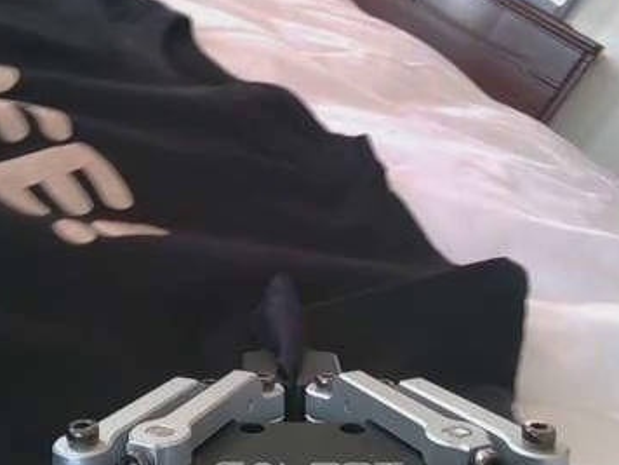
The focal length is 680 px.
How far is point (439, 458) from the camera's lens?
126 millimetres

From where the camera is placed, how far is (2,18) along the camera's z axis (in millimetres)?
310

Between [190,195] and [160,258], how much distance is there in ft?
0.187

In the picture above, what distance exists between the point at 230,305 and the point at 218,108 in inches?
6.30

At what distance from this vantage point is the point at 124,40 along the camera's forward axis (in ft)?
1.250

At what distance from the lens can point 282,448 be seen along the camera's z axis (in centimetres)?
13.2

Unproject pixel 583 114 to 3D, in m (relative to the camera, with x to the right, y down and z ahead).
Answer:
(1.233, -0.538, 3.162)

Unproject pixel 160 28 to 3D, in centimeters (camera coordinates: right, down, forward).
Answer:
(-9.7, -13.3, 43.5)

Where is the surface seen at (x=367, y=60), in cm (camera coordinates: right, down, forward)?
(6.6, -19.8, 78.4)

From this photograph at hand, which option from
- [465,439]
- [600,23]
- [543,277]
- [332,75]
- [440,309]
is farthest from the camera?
[600,23]

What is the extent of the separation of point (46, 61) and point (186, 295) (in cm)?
15.7

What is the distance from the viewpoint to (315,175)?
37.4 cm

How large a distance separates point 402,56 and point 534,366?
0.761 meters

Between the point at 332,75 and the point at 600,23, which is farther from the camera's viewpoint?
the point at 600,23

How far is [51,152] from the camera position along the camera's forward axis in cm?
25.3

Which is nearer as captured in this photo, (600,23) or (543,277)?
(543,277)

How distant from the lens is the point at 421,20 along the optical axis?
9.497 ft

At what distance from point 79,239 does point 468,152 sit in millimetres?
526

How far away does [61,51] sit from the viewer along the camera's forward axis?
321 millimetres

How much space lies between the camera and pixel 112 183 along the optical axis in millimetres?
259

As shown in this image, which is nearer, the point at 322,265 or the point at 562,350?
the point at 322,265

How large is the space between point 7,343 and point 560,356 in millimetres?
292

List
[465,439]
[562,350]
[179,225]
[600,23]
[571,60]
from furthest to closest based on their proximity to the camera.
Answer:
[600,23] → [571,60] → [562,350] → [179,225] → [465,439]
